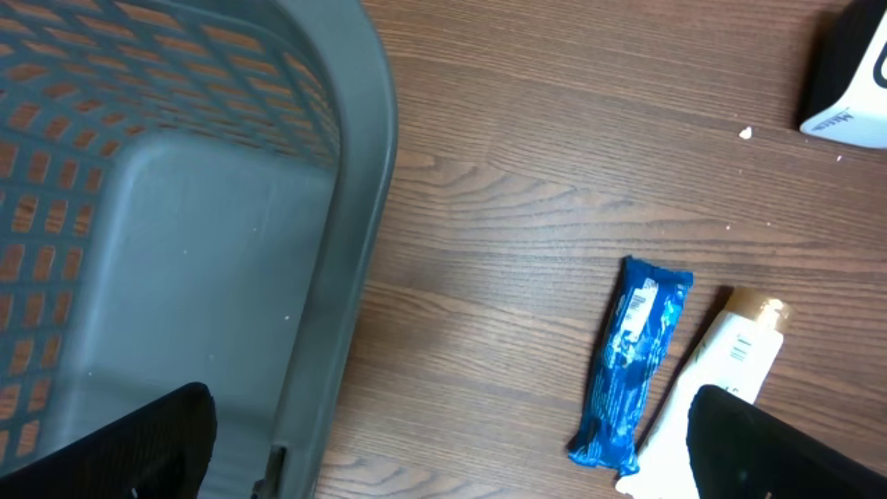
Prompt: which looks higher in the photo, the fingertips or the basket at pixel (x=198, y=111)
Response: The basket at pixel (x=198, y=111)

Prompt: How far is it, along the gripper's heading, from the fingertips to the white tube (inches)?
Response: 9

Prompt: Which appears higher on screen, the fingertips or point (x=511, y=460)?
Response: The fingertips

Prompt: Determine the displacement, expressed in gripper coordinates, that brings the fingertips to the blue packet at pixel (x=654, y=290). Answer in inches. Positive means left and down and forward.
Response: [-7, 5, 10]

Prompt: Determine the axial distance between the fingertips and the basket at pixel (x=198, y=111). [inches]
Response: 11

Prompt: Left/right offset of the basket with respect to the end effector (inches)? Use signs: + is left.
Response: 7

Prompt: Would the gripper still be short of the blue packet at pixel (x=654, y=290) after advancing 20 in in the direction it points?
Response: No

